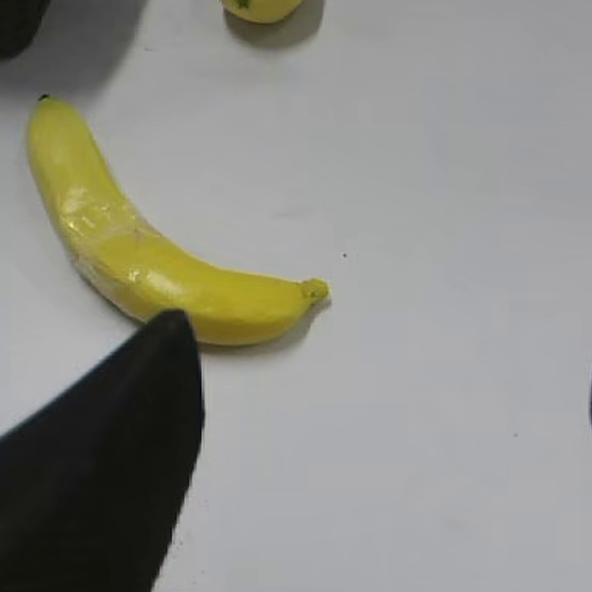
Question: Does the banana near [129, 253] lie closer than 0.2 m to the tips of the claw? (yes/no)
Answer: no

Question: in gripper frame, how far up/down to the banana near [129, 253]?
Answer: down: 0.093 m

